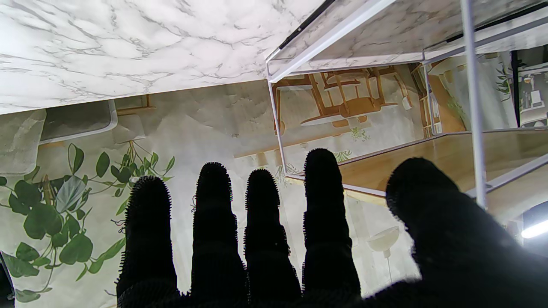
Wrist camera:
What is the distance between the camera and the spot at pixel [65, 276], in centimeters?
about 52.5cm
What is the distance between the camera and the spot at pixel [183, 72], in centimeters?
about 33.0cm
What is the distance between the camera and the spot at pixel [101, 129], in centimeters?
about 57.3cm
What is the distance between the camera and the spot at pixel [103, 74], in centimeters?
about 28.0cm
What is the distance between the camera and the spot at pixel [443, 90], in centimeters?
about 100.9cm
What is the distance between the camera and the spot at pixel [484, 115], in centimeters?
about 113.2cm
